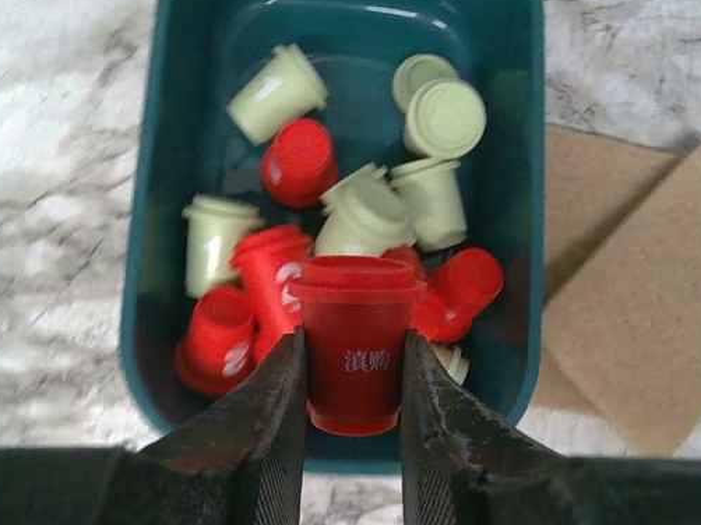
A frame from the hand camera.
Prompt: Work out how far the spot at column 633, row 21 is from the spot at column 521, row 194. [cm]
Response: 16.6

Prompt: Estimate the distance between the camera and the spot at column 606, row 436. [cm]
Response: 28.0

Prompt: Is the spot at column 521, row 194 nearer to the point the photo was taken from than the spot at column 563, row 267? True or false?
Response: True.

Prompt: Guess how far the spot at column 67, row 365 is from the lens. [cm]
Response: 26.5

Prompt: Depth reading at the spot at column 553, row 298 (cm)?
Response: 26.0

